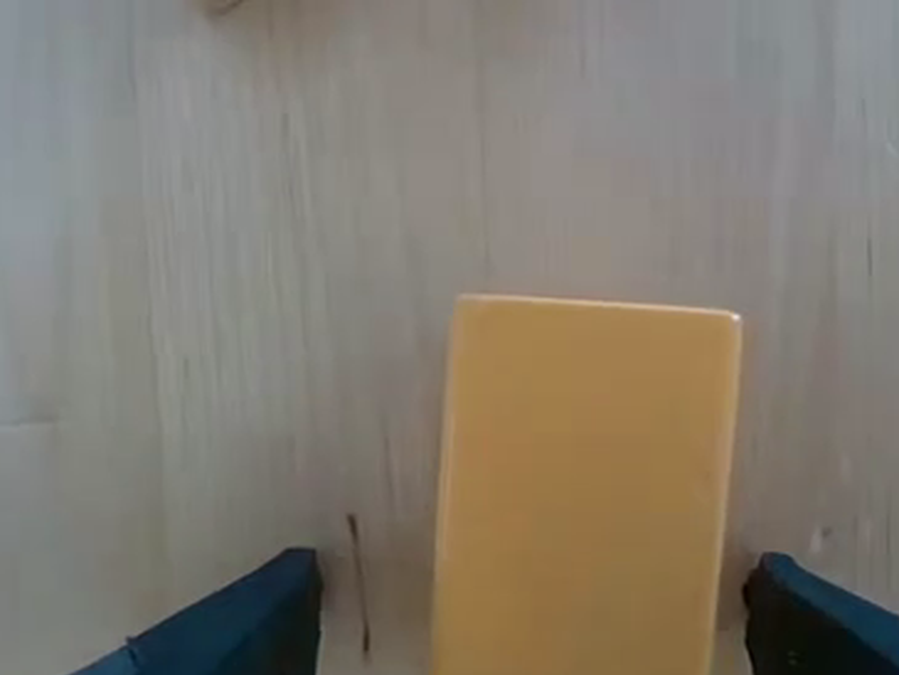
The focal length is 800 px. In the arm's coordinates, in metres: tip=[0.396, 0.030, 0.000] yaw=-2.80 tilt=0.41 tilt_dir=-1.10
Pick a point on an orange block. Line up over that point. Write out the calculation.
Orange block: pixel (577, 580)
Spot straight below the gripper: (533, 592)
Error right in the picture ≈ 0.004 m
Error up in the picture ≈ 0.004 m
Picture right, in the arm's axes = (cos(yaw), sin(yaw)) = (cos(-2.80), sin(-2.80)) = (-0.942, -0.335)
Picture up, in the arm's axes = (-sin(yaw), cos(yaw)) = (0.335, -0.942)
Move = error right · picture right + error up · picture up = 0.004 · (-0.942, -0.335) + 0.004 · (0.335, -0.942) = (-0.002, -0.005) m
Target = tip + move = (0.396, 0.030) + (-0.002, -0.005) = (0.394, 0.025) m
Length of the move = √((-0.002)² + (-0.005)²) = 0.005 m
Lined up before moving (within 0.02 m)? 0.005 < 0.02, so yes
